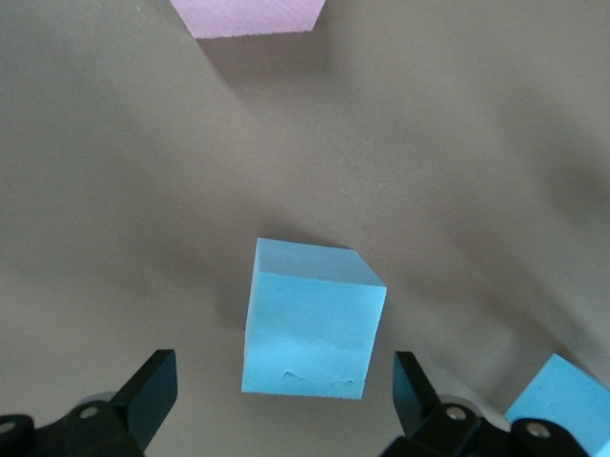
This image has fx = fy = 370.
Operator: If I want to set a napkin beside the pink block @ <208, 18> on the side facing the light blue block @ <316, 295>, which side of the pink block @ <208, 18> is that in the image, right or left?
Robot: Right.
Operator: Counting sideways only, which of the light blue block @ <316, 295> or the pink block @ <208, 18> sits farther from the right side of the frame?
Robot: The pink block.
